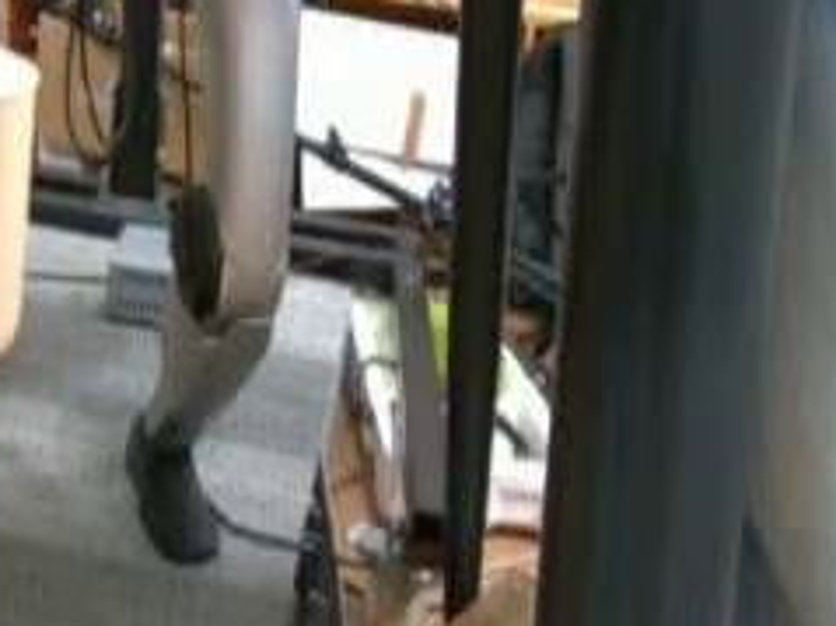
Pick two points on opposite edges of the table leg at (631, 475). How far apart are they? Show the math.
Physical size ≈ 4.6 cm
Endpoints: (552, 469), (747, 485)
Size in the image = sqrt((747 - 552)^2 + (485 - 469)^2) = 196 px
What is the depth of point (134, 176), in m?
1.909
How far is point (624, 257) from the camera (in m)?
0.241
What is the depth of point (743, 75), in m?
0.233
